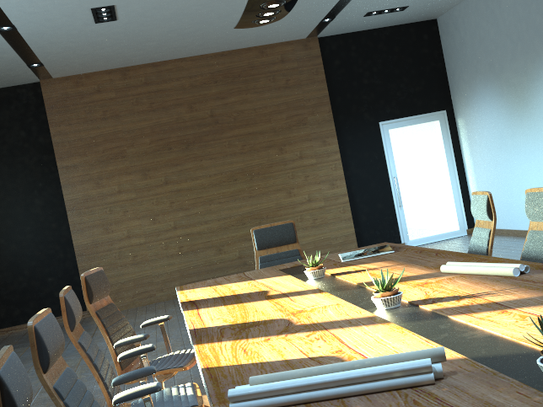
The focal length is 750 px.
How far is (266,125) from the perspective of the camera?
475 inches

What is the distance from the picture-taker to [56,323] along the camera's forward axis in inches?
121

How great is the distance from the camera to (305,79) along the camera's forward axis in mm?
12166

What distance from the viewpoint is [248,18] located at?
486 centimetres

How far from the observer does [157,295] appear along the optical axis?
38.6ft

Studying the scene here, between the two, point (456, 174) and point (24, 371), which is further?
point (456, 174)

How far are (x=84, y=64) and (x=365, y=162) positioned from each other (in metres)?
4.71

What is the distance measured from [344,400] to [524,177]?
932 centimetres

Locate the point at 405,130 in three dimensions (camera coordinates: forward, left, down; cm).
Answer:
(1255, -225, -124)

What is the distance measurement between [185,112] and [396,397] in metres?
10.1

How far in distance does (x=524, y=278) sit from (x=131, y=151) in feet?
29.6

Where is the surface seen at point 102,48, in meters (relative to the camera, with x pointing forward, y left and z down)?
(10.17, 2.28, -2.09)

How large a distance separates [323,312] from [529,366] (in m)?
1.56

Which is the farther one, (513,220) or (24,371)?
(513,220)

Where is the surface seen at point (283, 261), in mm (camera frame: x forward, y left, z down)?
(6491, -107, 506)

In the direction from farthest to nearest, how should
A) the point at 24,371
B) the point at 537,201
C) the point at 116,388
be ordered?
the point at 537,201
the point at 116,388
the point at 24,371

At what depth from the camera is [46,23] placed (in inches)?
332

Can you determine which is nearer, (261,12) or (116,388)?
(116,388)

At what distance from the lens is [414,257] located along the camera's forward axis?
493 cm

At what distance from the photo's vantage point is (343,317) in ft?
11.0

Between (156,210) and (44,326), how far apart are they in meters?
8.95

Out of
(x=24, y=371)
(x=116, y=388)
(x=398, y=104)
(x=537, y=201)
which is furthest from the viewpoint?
(x=398, y=104)

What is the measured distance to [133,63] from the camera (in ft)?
38.0
